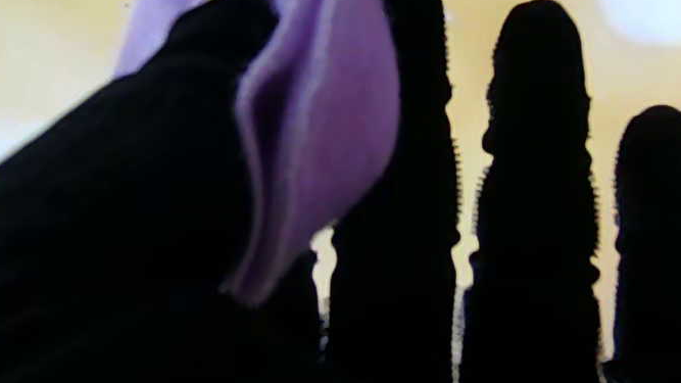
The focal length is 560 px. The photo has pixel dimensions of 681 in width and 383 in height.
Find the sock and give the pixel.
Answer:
(284, 45)

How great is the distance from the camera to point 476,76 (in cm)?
45.4

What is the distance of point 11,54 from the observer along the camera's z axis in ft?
1.620

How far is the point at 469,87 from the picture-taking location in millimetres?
456

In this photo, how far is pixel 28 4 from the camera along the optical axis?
1.581 feet

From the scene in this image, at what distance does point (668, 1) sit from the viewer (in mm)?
418

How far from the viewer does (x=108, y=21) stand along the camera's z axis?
477 mm

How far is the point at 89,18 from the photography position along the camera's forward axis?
18.88 inches
